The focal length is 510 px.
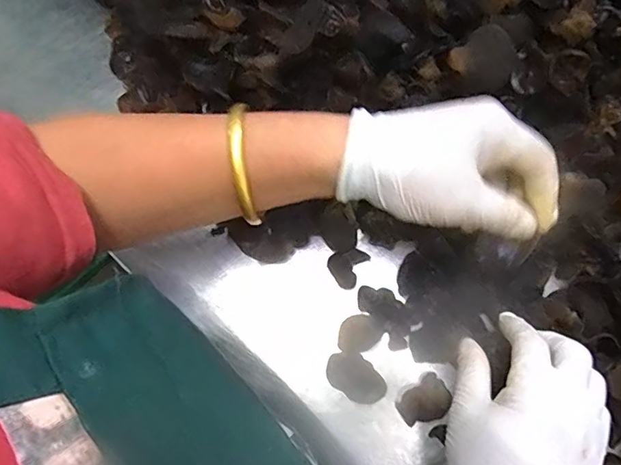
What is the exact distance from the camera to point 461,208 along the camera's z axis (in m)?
0.253

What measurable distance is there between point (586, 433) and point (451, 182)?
0.487 feet

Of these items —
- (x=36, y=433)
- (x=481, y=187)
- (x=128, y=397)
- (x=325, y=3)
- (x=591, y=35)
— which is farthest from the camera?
(x=325, y=3)

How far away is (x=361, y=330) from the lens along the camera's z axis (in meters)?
0.358

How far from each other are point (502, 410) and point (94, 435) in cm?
19.2

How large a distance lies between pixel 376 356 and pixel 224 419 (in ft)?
0.574

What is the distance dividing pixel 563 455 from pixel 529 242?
11.0 cm

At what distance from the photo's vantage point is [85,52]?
0.436 m

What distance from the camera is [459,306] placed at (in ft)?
1.130

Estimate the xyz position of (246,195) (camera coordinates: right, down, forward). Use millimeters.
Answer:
(-33, -19, 271)

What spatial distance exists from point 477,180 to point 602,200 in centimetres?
12.0

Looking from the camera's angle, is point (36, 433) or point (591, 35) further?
point (591, 35)

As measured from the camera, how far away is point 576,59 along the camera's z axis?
0.977ft

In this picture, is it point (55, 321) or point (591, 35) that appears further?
point (591, 35)

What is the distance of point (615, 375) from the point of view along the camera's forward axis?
29.6cm

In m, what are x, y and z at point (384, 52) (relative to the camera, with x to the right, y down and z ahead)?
(0.050, -0.121, 0.342)

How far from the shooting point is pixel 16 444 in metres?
0.152

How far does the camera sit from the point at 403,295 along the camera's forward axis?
1.186 ft

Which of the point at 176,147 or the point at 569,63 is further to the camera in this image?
the point at 569,63

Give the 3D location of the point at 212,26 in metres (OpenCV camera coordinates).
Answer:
(-0.066, -0.140, 0.352)

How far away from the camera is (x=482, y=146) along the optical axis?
0.807 feet

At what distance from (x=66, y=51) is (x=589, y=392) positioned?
0.460 meters

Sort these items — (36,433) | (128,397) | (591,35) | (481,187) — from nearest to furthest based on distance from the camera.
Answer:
(36,433) → (128,397) → (481,187) → (591,35)
